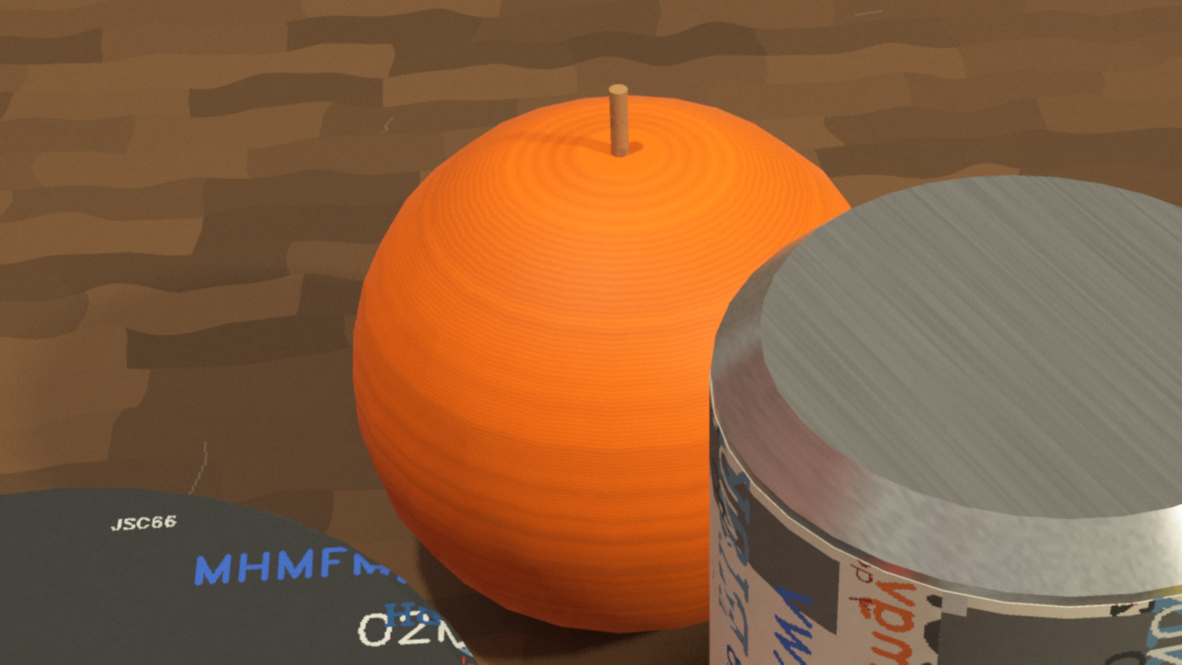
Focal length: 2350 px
farther from lens, the spot at pixel 1180,61 or the spot at pixel 48,622 - The spot at pixel 1180,61
depth reading for the spot at pixel 1140,390 - 18.4 cm
depth of the spot at pixel 734,413 - 18.8 cm
the spot at pixel 734,413–the spot at pixel 1180,61 distance - 31.2 cm
further back: the spot at pixel 1171,284 or the spot at pixel 414,86 - The spot at pixel 414,86
the spot at pixel 644,40 to the spot at pixel 414,86 dist - 4.9 cm
the spot at pixel 1171,284 to the spot at pixel 48,622 straight line - 10.0 cm
estimated depth of the spot at pixel 644,40 - 48.7 cm
